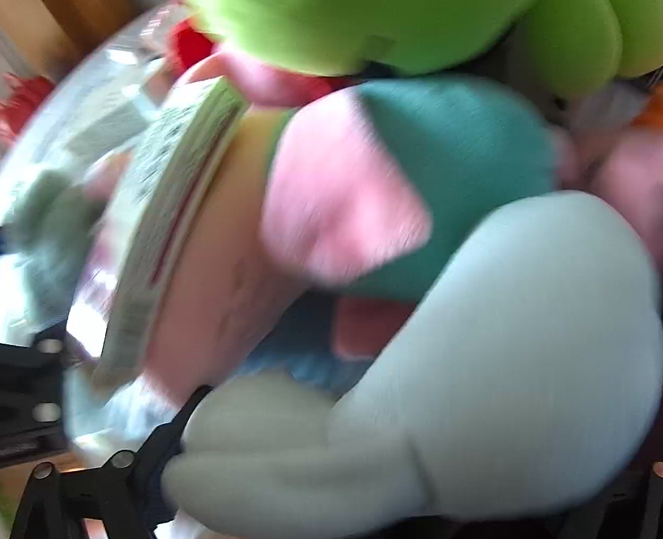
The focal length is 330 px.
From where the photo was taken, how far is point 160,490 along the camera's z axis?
0.064 meters

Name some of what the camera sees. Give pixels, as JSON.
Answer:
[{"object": "white plush", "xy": [463, 385]}]

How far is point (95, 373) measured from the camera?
0.076 metres

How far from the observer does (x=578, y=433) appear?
0.043 metres

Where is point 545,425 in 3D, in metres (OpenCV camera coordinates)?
(0.039, 0.028, 0.046)

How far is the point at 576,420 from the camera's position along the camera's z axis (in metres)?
0.044

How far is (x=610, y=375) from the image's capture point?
0.043m

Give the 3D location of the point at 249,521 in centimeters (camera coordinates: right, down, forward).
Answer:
(-1.8, 5.1, 5.1)

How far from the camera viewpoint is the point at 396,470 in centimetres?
5.4

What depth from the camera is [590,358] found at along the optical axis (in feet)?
0.148

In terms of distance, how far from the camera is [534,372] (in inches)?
1.91
